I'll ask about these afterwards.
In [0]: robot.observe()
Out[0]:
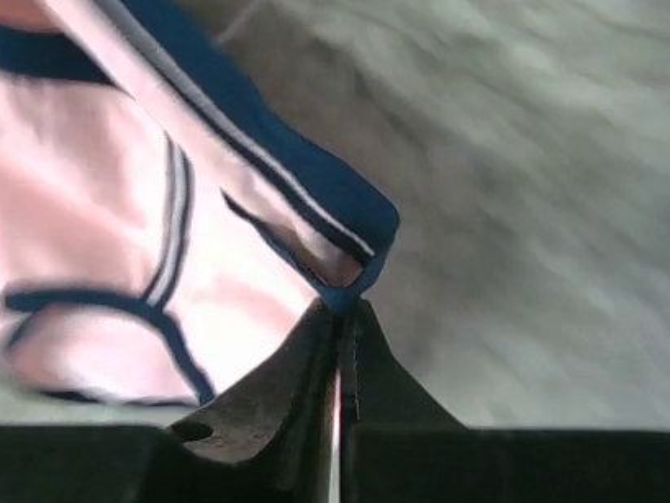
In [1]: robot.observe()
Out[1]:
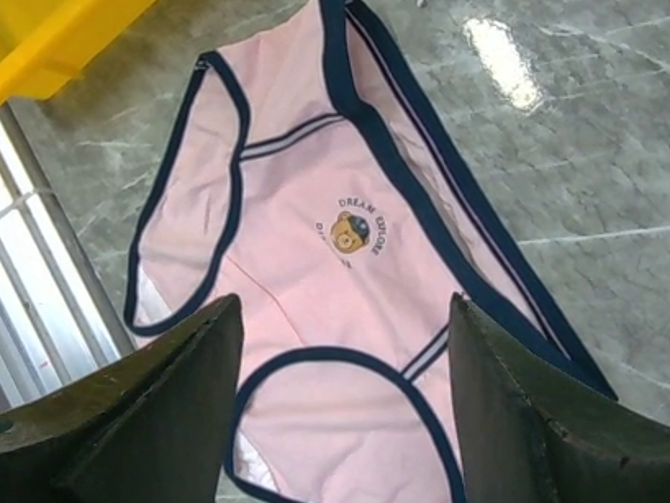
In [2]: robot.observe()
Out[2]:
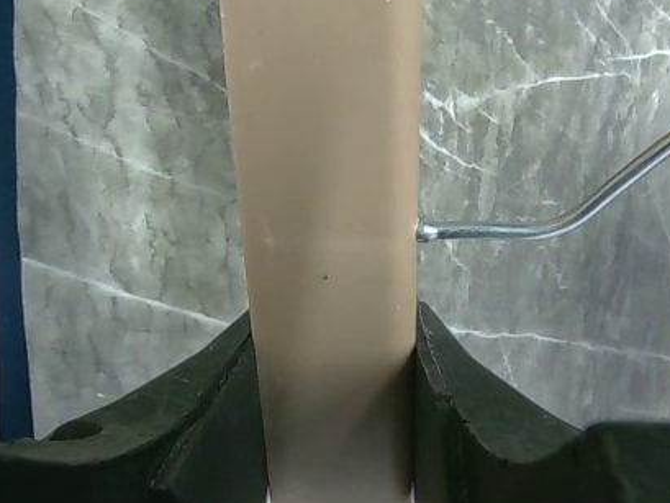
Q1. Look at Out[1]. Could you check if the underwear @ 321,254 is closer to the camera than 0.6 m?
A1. yes

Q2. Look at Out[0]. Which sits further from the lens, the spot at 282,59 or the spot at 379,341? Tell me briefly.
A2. The spot at 282,59.

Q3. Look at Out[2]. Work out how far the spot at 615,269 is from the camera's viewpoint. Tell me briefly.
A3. Around 0.399 m.

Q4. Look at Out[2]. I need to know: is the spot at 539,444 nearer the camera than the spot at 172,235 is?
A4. yes

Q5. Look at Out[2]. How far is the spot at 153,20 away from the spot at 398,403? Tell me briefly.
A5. About 0.142 m apart.

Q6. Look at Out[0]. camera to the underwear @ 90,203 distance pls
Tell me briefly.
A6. 0.221 m, roughly.

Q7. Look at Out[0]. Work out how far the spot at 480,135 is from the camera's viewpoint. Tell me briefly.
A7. About 0.176 m.

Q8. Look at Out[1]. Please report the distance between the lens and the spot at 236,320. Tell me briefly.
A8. Close to 0.146 m.

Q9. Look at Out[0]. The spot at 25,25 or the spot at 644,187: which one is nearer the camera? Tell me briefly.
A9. Pretty sure it's the spot at 644,187.

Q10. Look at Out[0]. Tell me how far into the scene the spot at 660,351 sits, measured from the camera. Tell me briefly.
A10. 0.190 m or so.

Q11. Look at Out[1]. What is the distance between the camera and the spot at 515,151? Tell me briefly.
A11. Roughly 0.339 m from the viewpoint.

